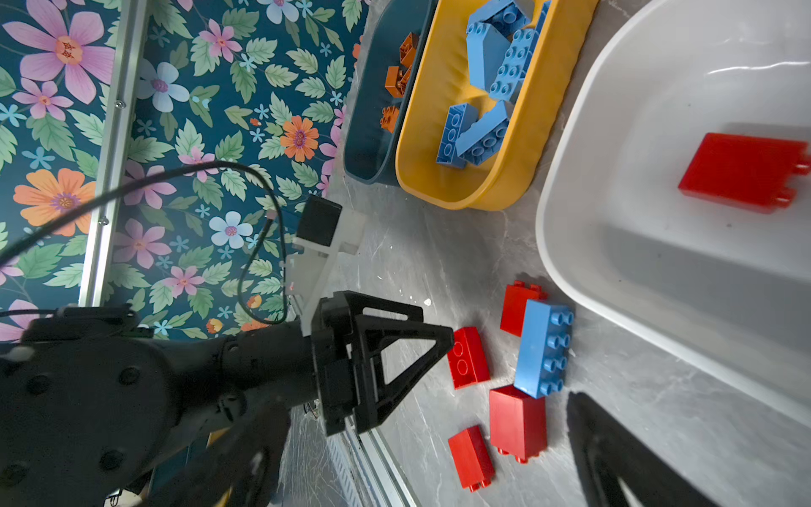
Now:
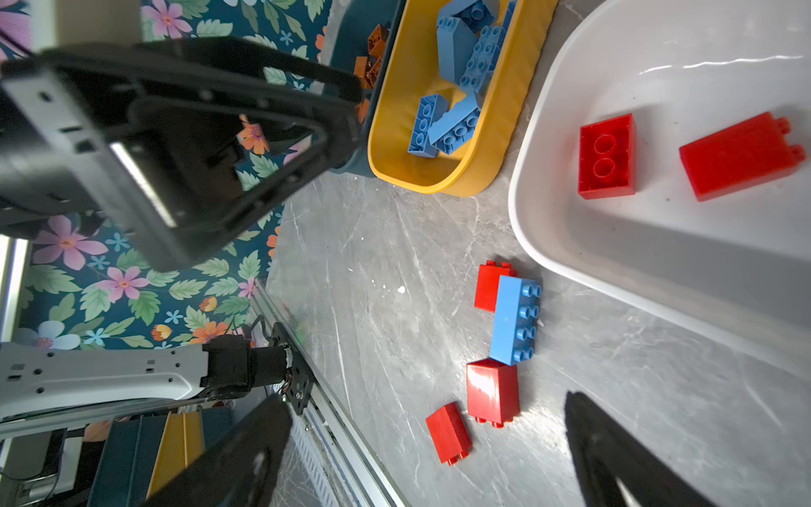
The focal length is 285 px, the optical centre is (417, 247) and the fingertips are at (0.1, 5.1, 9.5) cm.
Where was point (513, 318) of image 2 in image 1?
[540, 347]
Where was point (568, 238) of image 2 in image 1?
[603, 264]
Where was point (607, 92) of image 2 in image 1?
[657, 98]
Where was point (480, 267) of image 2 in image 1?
[507, 287]
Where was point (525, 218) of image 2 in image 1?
[554, 242]
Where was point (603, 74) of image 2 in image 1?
[653, 77]
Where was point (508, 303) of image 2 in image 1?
[535, 330]
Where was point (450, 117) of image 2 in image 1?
[479, 127]
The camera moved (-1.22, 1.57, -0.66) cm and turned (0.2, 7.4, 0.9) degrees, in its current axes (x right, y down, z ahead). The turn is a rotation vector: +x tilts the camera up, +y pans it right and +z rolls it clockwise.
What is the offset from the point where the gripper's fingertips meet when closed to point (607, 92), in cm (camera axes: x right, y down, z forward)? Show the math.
Same point in image 1: (657, 98)
Lens distortion: small, but non-square pixels can throw off triangulation
Depth by eye ≈ 21.8 cm
Right of the camera ≈ 14.5 cm
Down from the camera ≈ -11.1 cm
From the fingertips = (right, down, depth) - fingertips = (14.5, -11.1, 21.8) - (0.1, 5.1, 9.5) = (14.4, -16.2, 12.3) cm
If I closed now, would that point be between the fingertips? no
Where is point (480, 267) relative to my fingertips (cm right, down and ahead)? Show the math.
Same point in image 1: (507, 287)
Lens distortion: small, but non-square pixels can throw off triangulation
Depth by eye ≈ 27.1 cm
Right of the camera = (x - centre x) × depth / focal length = (480 - 417) × 27.1 / 285 = 6.0 cm
Down from the camera = (y - centre y) × depth / focal length = (267 - 247) × 27.1 / 285 = 1.9 cm
From the fingertips = (right, down, depth) - fingertips = (6.0, 1.9, 27.1) - (0.1, 5.1, 9.5) = (5.9, -3.2, 17.6) cm
If I closed now, would that point be between the fingertips? no
